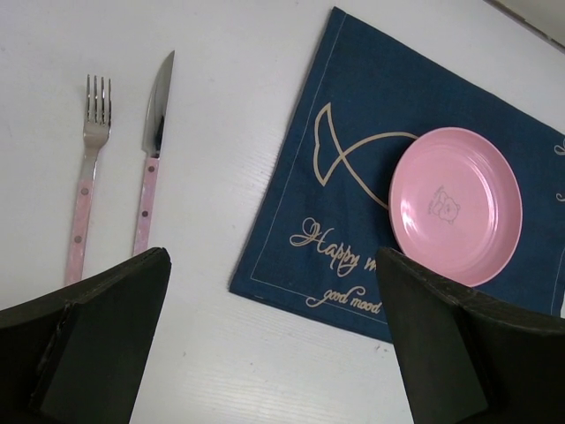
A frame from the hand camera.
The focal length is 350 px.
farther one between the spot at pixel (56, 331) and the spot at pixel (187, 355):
spot at pixel (187, 355)
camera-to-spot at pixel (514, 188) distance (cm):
45.1
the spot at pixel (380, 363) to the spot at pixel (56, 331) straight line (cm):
39.6
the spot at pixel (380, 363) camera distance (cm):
40.6
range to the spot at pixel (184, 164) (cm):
36.2
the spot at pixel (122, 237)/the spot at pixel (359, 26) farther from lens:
spot at pixel (359, 26)
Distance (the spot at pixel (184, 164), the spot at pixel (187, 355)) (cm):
19.6
